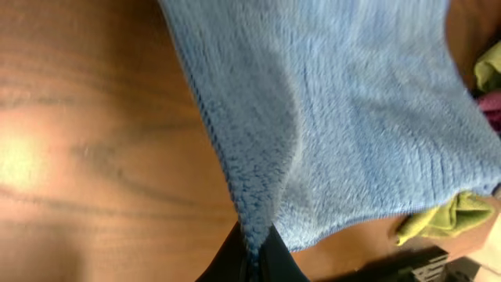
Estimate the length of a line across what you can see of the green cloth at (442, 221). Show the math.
Actual size ≈ 17.1 cm
Edges: (396, 243), (484, 202)
Size in pixels = √((484 - 396)² + (243 - 202)²) = 97 px
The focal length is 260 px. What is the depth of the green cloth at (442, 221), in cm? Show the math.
Depth = focal length · actual size / size in pixels = 260 · 17.1 / 97 = 45.8 cm
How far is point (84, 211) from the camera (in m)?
0.17
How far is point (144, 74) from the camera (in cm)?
15.7
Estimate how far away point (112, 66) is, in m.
0.15
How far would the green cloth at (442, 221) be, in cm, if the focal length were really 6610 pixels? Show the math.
Depth = focal length · actual size / size in pixels = 6610 · 17.1 / 97 = 1165.3 cm
